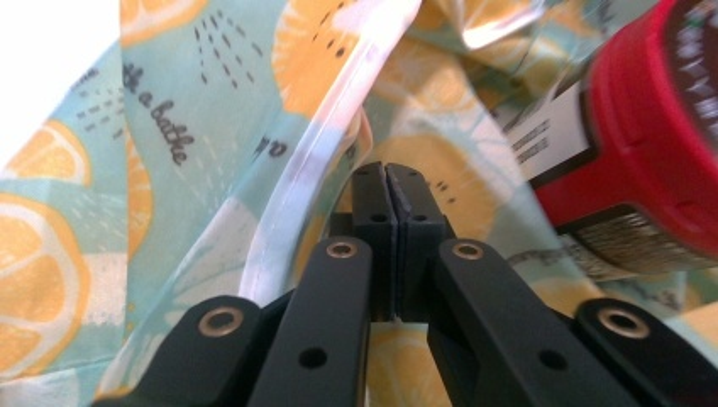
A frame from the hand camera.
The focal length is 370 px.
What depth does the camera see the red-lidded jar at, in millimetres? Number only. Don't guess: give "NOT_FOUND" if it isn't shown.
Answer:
75
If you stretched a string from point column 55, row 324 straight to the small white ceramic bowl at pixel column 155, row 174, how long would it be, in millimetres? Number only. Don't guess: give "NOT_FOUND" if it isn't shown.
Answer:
NOT_FOUND
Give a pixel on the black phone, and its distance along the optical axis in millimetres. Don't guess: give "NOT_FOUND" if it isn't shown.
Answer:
NOT_FOUND
